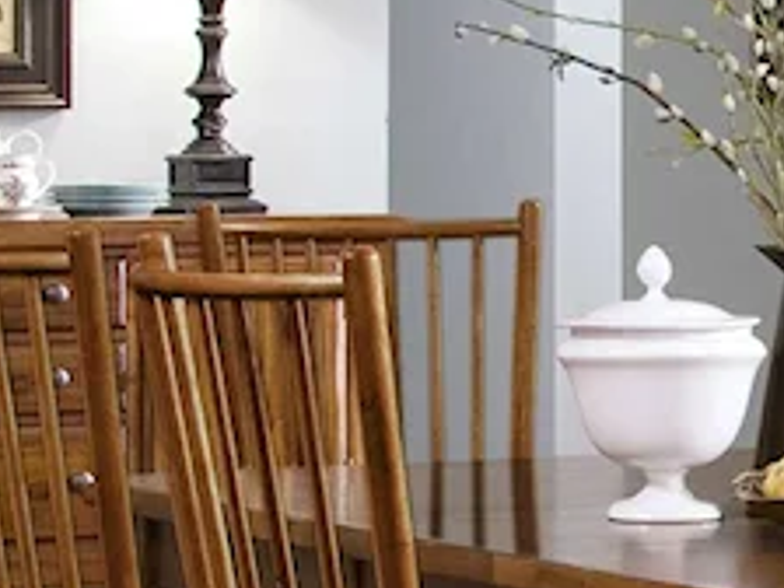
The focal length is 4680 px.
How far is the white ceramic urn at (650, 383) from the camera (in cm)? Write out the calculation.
Edges: (654, 244), (654, 524)
Physical size ~ 24.8 cm
Size in the image = 524 - 244 = 280 px
Distance from the camera = focal length * physical size / size in the image = 4680 * 24.8 / 280 = 414.5 cm
